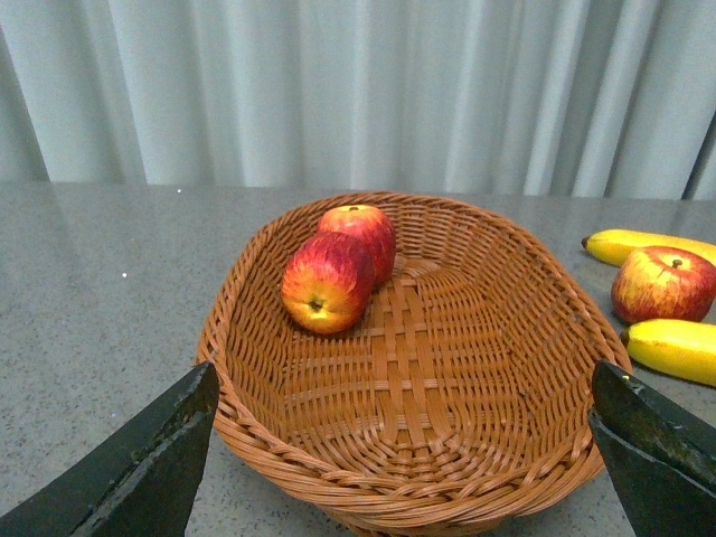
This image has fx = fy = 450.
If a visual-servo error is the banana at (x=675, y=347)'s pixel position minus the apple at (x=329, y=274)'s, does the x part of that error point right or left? right
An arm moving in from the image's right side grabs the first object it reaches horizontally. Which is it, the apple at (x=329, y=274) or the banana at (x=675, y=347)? the banana
